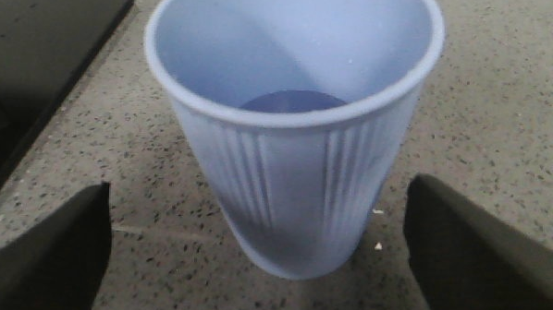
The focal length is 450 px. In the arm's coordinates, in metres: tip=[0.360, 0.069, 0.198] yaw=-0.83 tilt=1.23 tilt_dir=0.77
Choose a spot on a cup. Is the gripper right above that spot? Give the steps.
Cup: pixel (290, 57)
Where the gripper would land: (263, 212)
Error right in the image ~ 0.012 m
Error up in the image ~ 0.074 m
Image right, in the arm's axes = (cos(yaw), sin(yaw)) = (cos(-0.83), sin(-0.83)) = (0.675, -0.738)
Image up, in the arm's axes = (-sin(yaw), cos(yaw)) = (0.738, 0.675)
Move = error right * image right + error up * image up = 0.012 * (0.675, -0.738) + 0.074 * (0.738, 0.675) = (0.063, 0.041) m
New position = tip + move = (0.360, 0.069) + (0.063, 0.041) = (0.423, 0.110) m
Distance to move = sqrt(0.063**2 + 0.041**2) = 0.075 m
Lined up (within 0.02 m)? 0.075 >= 0.02, so no
